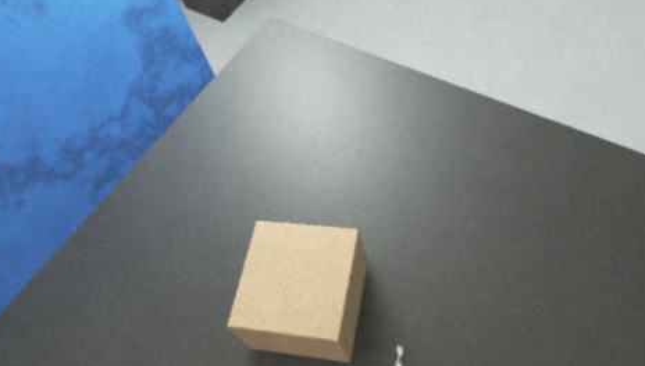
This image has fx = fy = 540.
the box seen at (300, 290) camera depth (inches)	14
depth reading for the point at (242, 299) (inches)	15
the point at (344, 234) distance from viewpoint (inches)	15
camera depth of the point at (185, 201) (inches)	20
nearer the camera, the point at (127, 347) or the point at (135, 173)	point at (127, 347)
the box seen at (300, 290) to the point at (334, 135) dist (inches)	7
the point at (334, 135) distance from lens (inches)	20
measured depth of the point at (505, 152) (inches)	18
